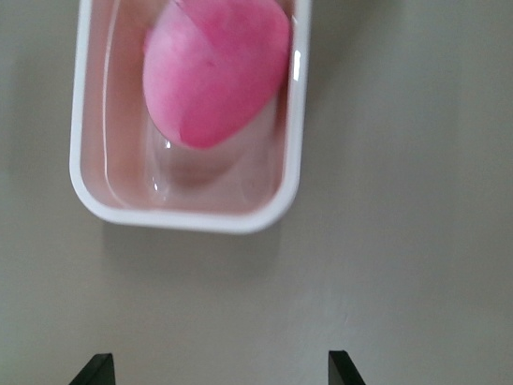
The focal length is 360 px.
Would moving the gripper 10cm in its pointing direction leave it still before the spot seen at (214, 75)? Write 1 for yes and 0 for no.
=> 1
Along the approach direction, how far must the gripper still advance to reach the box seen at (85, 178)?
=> 22.5cm
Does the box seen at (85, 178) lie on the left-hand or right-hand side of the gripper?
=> left
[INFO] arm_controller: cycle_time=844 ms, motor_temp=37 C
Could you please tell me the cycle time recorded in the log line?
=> The recorded cycle time is 844 ms.
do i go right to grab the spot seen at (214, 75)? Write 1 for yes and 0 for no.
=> 0
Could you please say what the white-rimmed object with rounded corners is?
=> It is an open container, like a small tray or tub.
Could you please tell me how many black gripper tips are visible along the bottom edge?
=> Two gripper tips
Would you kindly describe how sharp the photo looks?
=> Soft and slightly blurry
